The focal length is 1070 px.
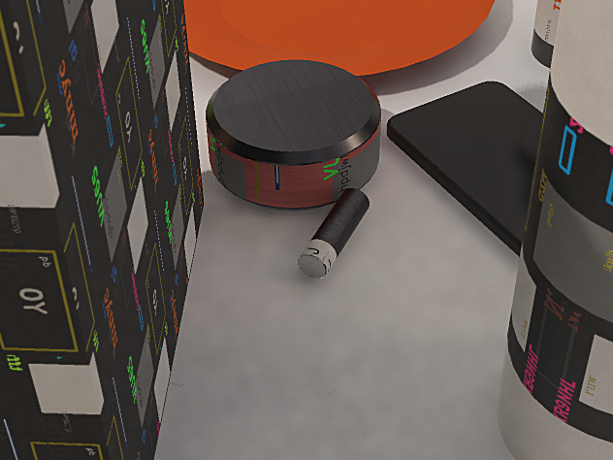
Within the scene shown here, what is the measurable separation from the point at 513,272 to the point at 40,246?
0.853 feet

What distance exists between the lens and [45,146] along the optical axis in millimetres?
254

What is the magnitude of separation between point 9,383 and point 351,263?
0.674 feet

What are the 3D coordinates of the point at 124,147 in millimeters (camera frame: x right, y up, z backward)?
(-58, 26, -339)

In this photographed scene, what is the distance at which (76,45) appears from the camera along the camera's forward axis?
0.916 ft

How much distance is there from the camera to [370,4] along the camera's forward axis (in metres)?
0.647

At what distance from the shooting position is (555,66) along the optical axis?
0.308m

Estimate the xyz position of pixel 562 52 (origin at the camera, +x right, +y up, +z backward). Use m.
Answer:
(0.072, 0.050, -0.301)

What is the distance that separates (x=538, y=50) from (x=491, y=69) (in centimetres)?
2.9

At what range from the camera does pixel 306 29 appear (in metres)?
0.626

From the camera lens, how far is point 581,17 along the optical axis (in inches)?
11.19

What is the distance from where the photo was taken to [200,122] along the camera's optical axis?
56.5 cm

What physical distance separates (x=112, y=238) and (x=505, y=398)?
163mm

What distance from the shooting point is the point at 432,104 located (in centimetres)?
56.0

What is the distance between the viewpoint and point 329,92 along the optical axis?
52.3 centimetres

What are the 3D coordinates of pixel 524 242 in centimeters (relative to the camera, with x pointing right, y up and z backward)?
(7.3, -0.4, -35.9)
